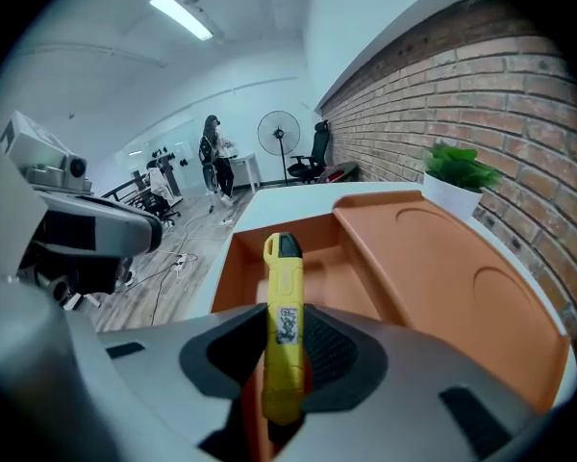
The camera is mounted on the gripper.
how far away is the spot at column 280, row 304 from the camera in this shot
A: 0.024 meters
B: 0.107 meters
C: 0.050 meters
B
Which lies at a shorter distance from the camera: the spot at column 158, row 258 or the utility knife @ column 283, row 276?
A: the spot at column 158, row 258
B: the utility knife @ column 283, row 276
B
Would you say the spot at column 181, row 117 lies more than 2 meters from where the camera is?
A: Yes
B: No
A
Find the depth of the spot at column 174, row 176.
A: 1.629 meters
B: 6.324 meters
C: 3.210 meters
C
